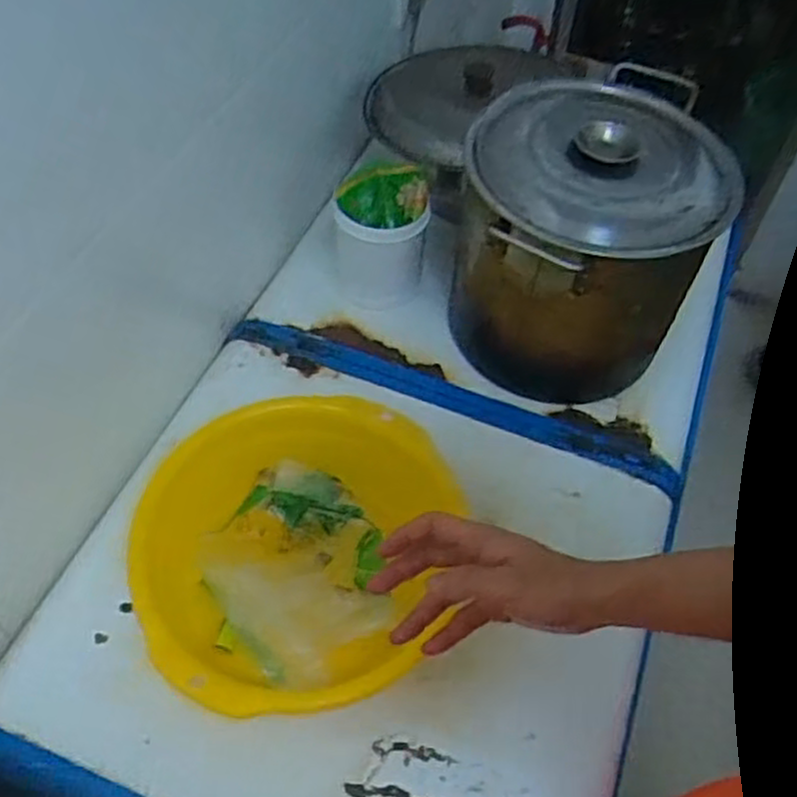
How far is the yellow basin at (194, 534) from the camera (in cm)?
73.5
